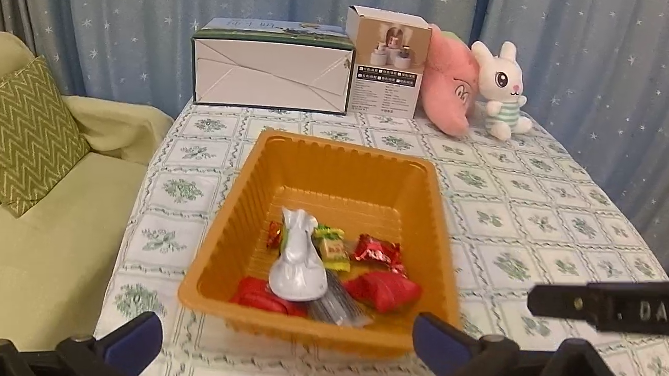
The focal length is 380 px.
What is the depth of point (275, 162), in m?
0.460
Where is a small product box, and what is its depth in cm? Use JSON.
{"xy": [391, 43], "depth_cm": 58.8}
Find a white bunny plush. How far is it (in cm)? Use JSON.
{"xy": [499, 77], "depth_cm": 59.2}
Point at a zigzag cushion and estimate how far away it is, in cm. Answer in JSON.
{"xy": [17, 129], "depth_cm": 85.3}
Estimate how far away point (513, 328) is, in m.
0.336
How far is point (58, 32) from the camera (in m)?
1.018
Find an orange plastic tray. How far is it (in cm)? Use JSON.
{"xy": [356, 189], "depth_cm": 46.4}
